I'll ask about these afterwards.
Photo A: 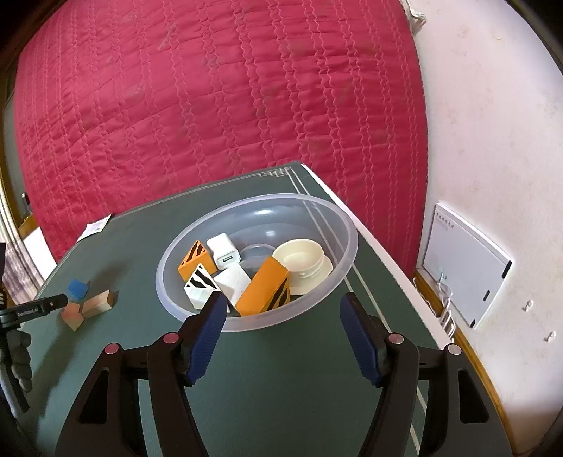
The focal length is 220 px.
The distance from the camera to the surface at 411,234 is 79.7 cm.
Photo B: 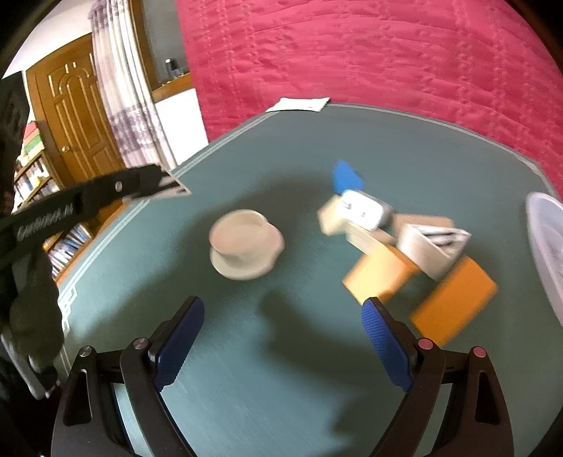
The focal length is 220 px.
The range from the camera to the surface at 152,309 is 15.8 cm.
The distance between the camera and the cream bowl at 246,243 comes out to 16.3 cm.
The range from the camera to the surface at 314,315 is 13.9 cm.
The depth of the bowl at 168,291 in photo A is 19.0 cm.
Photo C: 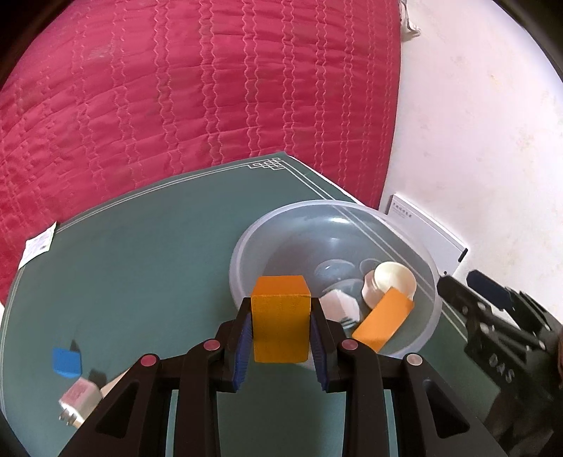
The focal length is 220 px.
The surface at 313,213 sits 28.5 cm from the camera.
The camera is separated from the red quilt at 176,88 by 32.9 cm.
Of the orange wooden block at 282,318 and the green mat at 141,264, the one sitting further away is the green mat.
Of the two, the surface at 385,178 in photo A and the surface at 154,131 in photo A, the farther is the surface at 385,178 in photo A.
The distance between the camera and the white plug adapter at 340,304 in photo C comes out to 18.1 cm.
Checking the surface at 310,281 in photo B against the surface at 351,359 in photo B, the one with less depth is the surface at 351,359 in photo B.
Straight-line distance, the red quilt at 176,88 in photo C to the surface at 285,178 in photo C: 32.1 cm.
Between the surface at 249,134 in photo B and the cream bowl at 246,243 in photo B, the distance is 32.1 cm.
